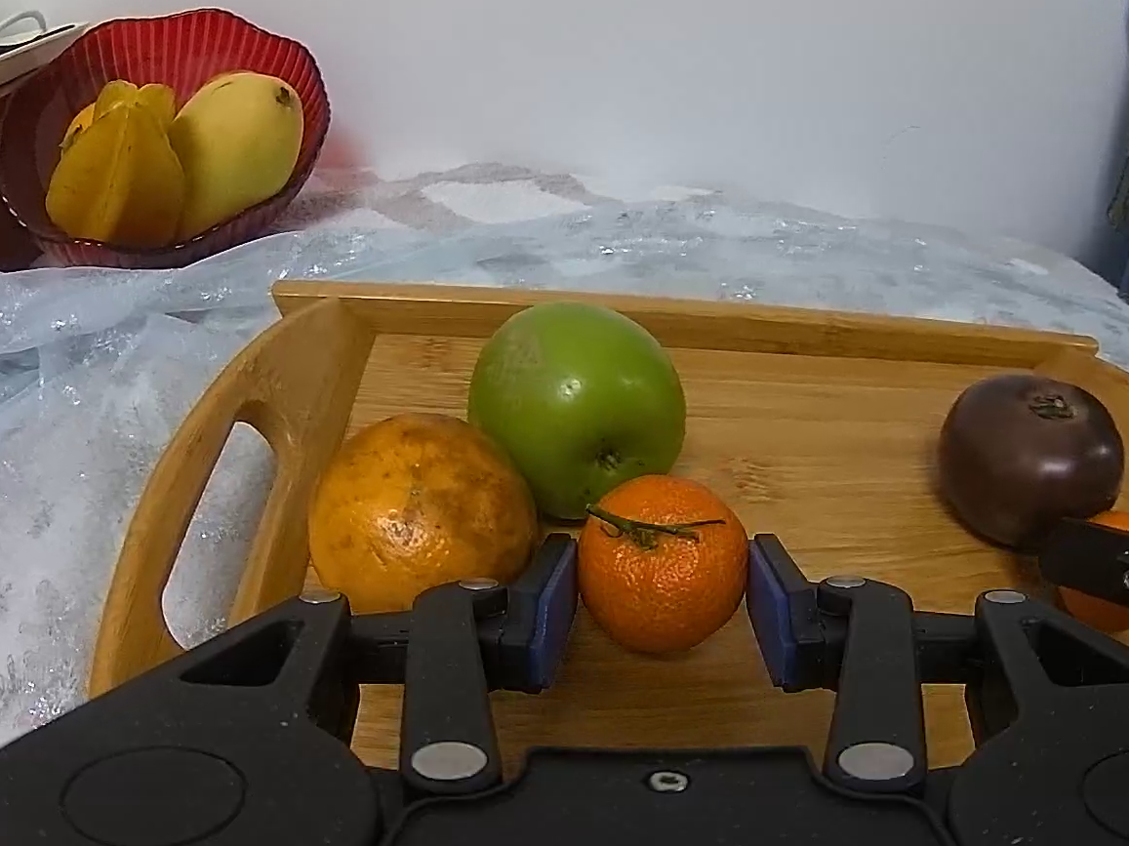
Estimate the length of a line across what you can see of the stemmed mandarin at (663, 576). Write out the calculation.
Actual span: about 3.9 cm
Endpoints: (663, 475), (663, 655)
Span in the image = 655 - 475 = 180 px
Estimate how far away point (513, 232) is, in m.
0.39
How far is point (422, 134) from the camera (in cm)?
52.6
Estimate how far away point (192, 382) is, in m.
0.24
